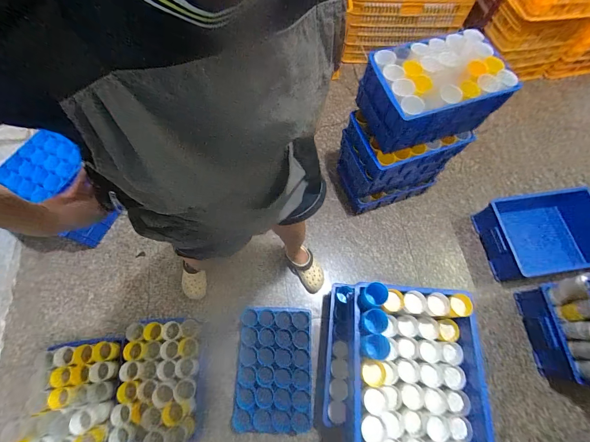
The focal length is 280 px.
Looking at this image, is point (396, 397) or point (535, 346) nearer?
point (396, 397)

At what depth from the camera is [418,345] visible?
2.738 ft

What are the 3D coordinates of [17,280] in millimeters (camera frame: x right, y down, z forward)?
(-1162, 249, 1187)

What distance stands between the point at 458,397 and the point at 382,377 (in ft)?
0.79

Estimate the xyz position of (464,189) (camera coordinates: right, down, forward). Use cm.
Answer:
(82.6, -15.2, 138.1)

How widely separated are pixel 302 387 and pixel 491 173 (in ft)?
4.32

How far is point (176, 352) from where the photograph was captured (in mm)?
993

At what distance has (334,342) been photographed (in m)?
0.99

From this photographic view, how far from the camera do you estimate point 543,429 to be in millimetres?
1050

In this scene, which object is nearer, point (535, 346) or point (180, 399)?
point (180, 399)

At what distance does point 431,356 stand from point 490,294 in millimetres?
573

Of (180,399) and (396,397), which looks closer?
(396,397)

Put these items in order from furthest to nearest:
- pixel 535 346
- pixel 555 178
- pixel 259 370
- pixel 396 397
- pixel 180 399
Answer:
pixel 555 178 → pixel 535 346 → pixel 259 370 → pixel 180 399 → pixel 396 397

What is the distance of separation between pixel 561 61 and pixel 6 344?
285.1cm

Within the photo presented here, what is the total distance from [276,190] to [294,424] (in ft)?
2.88

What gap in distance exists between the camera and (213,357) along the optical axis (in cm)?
109.1

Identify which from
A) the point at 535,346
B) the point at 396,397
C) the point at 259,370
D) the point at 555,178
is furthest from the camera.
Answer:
the point at 555,178

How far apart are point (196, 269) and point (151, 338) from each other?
12.09 inches

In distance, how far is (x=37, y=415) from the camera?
88.0 cm

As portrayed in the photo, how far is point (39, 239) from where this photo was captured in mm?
1240

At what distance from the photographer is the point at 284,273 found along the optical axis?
1.26 metres

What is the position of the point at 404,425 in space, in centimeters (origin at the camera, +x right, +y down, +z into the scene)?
(29.2, 54.5, 75.6)

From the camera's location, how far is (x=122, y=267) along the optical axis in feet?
4.09
